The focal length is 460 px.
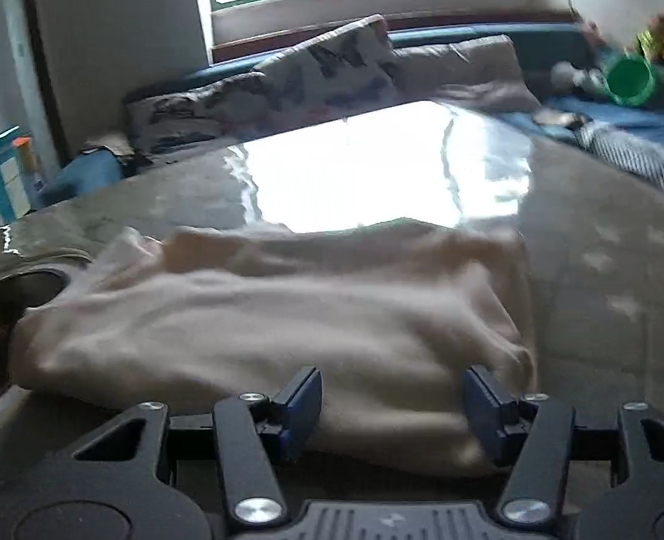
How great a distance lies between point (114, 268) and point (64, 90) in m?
2.091

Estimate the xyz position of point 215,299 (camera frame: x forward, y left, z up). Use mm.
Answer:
(226, 59, -15)

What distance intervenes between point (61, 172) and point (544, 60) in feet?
7.244

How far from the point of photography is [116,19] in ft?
5.633

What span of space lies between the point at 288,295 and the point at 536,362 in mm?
118

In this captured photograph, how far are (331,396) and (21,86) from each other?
476.5 centimetres

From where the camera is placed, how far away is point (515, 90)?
1748 mm

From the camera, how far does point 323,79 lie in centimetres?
176.1

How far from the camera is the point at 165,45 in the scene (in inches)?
71.97

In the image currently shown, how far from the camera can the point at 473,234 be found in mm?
227

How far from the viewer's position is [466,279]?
20.6 centimetres

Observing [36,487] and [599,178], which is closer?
[36,487]

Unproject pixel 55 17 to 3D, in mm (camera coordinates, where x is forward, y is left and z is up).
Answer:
(1627, 1349, 1158)

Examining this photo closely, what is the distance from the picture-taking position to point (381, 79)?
1.795m

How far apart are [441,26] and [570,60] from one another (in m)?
0.699

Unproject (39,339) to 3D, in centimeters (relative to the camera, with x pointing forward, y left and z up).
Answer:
(21.9, 16.7, -3.9)

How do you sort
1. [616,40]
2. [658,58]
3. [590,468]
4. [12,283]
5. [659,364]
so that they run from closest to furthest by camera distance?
1. [590,468]
2. [659,364]
3. [12,283]
4. [658,58]
5. [616,40]

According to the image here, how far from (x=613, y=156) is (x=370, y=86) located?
100.3 centimetres

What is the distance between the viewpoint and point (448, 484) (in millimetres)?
145

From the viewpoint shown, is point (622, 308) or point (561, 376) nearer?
point (561, 376)

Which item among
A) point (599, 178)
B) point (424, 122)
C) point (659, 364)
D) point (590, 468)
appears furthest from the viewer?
point (424, 122)

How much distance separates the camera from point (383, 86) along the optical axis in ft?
5.910

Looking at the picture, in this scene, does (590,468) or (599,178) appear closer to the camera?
(590,468)
